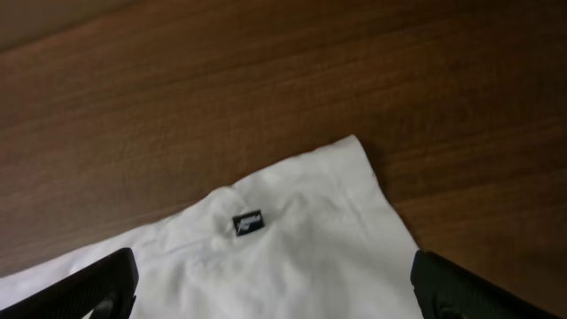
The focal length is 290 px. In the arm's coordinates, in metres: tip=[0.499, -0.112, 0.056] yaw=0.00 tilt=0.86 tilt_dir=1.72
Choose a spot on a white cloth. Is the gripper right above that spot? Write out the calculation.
White cloth: pixel (320, 266)
Where the gripper would land: (300, 273)
Gap right in the picture ≈ 0.011 m
Gap up in the picture ≈ 0.003 m
Picture right, in the arm's axes = (cos(yaw), sin(yaw)) = (cos(0.00), sin(0.00)) = (1.000, 0.000)
Picture up, in the arm's axes = (-sin(yaw), cos(yaw)) = (0.000, 1.000)
Move = gap right × picture right + gap up × picture up = 0.011 × (1.000, 0.000) + 0.003 × (0.000, 1.000) = (0.011, 0.003) m
Goal = tip + move = (0.499, -0.112) + (0.011, 0.003) = (0.510, -0.109) m
Distance to move = √(0.011² + 0.003²) = 0.011 m
Lined up (within 0.02 m)? 0.011 < 0.02, so yes
